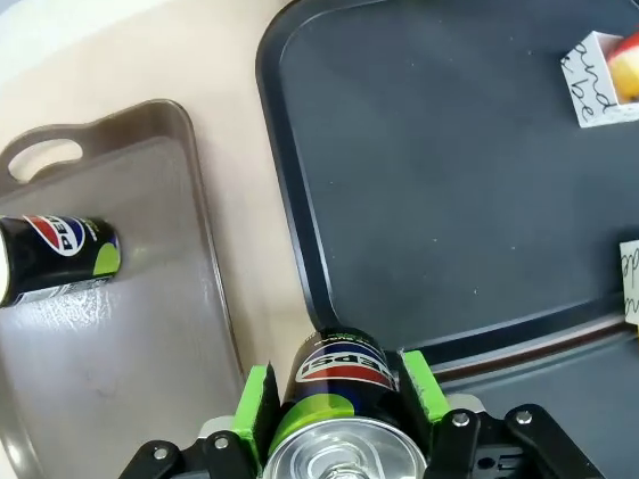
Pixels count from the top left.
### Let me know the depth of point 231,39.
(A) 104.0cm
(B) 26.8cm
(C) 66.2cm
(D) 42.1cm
B

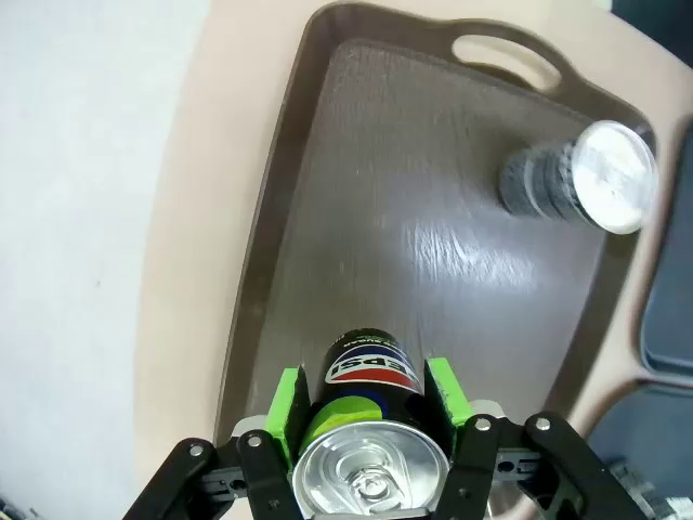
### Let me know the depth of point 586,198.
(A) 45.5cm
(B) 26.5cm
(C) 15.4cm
C

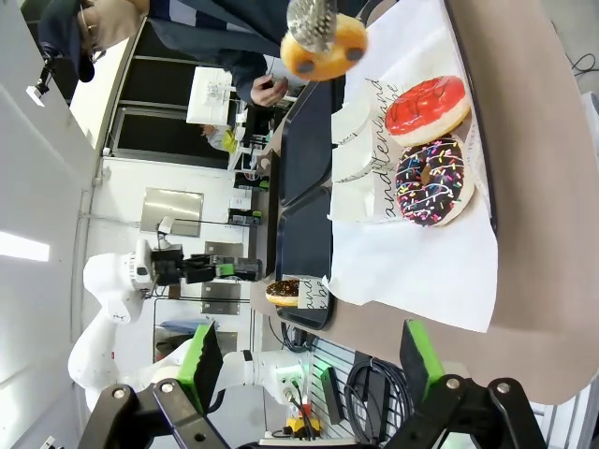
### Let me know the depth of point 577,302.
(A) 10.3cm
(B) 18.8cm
B

